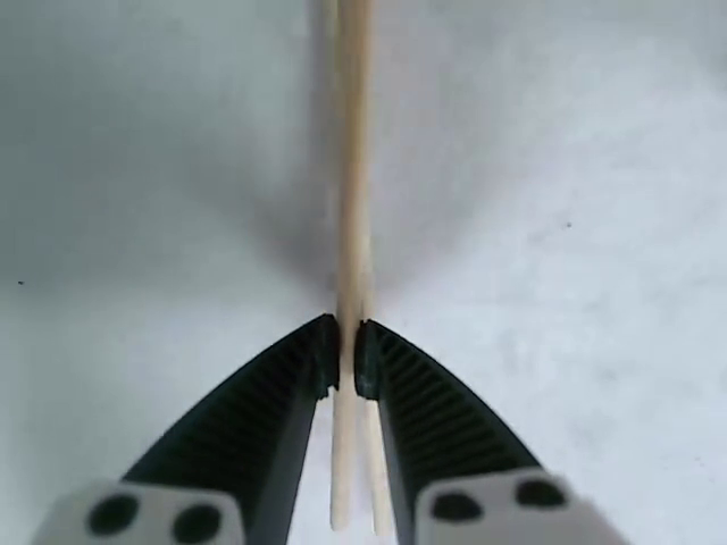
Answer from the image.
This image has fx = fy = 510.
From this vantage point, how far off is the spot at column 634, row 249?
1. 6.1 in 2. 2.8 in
1. 6.1 in
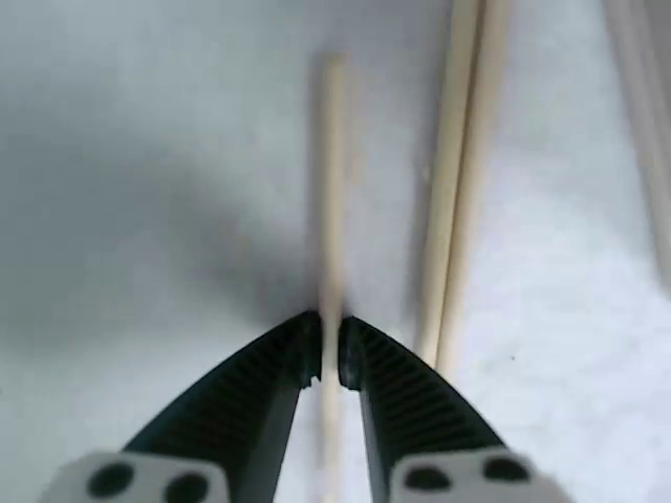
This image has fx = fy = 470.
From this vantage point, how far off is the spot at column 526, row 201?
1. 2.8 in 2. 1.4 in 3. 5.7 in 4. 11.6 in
3. 5.7 in
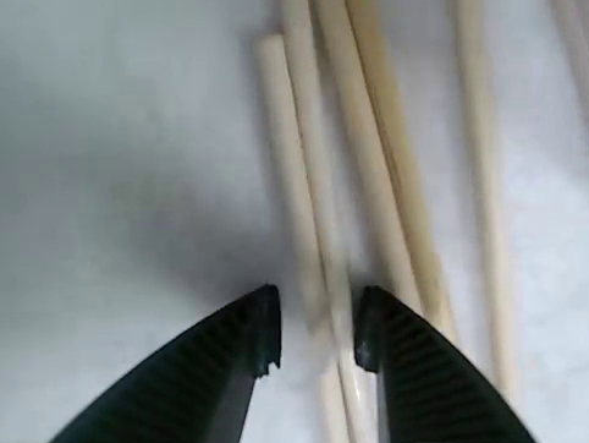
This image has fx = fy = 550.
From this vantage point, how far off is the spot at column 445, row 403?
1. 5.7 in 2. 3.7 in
2. 3.7 in
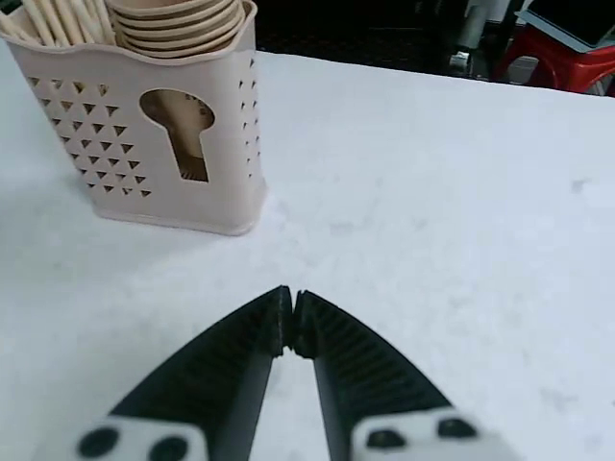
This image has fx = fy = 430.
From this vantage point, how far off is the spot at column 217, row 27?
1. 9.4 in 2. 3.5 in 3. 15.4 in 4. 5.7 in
1. 9.4 in
